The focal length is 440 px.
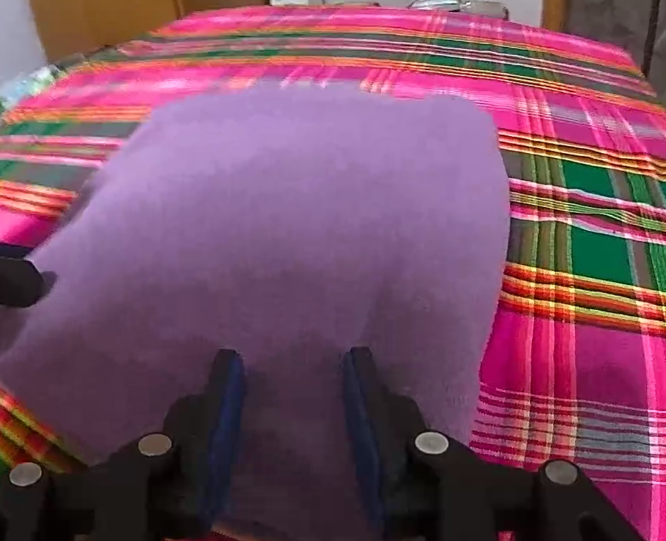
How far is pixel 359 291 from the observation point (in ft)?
0.457

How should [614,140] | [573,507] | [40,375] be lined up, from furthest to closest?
[614,140]
[40,375]
[573,507]

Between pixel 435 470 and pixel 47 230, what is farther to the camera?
pixel 47 230

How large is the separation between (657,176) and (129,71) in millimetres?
580

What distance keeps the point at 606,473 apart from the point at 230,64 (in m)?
0.491

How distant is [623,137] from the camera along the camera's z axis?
28.6 centimetres

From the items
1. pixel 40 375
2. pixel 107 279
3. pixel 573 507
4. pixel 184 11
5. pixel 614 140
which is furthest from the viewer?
pixel 184 11

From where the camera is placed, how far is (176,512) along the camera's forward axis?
0.217 ft

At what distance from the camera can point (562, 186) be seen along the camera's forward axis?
24.4 centimetres

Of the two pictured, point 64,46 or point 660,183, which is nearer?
point 660,183

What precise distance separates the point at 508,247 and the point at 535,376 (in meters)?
0.075

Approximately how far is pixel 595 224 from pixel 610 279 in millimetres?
43

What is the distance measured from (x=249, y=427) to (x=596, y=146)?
307 millimetres

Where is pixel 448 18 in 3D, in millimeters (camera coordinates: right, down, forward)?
(177, -364, 545)

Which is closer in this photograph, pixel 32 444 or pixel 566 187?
pixel 32 444

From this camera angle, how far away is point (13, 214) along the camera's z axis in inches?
10.60

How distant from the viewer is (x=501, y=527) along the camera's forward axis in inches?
2.61

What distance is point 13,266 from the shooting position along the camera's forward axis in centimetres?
13.8

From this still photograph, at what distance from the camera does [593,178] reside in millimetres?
248

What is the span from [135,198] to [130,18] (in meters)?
1.258

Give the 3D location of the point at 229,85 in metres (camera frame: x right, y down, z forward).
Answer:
(-0.099, -0.180, 0.390)

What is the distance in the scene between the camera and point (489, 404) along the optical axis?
15.1 cm

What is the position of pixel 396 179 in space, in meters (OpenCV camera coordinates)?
(0.025, -0.035, 0.166)
